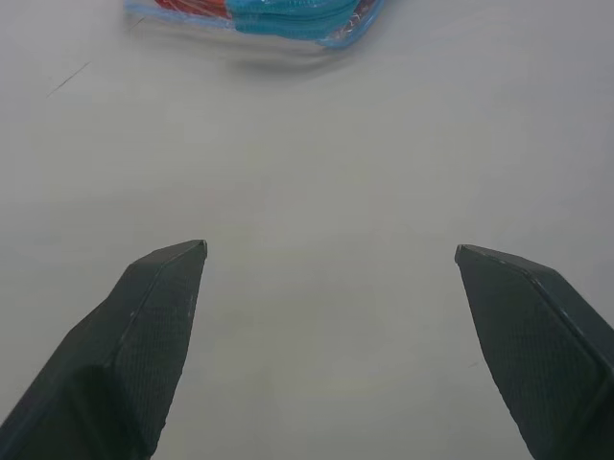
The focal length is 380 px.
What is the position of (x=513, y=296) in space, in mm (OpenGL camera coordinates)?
(42, -13, -74)

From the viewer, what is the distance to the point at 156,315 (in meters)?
0.069

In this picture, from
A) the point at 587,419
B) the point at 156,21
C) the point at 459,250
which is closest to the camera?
the point at 587,419

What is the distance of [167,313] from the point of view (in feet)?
0.240

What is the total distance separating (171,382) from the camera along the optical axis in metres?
0.075

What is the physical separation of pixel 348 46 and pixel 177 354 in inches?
8.66

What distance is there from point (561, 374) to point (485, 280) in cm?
2.8

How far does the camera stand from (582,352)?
5.8cm

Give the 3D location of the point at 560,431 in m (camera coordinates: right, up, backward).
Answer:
(0.043, -0.033, -0.062)

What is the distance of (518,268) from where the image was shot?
0.074 meters

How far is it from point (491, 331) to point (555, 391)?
20 mm

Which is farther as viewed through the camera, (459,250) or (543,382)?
(459,250)

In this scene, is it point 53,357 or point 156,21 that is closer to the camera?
point 53,357

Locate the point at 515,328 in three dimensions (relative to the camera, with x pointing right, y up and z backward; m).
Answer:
(0.042, -0.019, -0.073)

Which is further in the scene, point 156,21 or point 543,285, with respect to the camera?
point 156,21

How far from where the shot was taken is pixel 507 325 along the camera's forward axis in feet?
0.250

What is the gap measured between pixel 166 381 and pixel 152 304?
1.7 cm

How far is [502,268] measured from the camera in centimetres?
8.0

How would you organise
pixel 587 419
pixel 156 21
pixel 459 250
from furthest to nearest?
pixel 156 21, pixel 459 250, pixel 587 419

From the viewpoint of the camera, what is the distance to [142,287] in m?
0.068

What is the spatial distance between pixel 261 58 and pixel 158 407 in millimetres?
230

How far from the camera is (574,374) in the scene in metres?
0.059
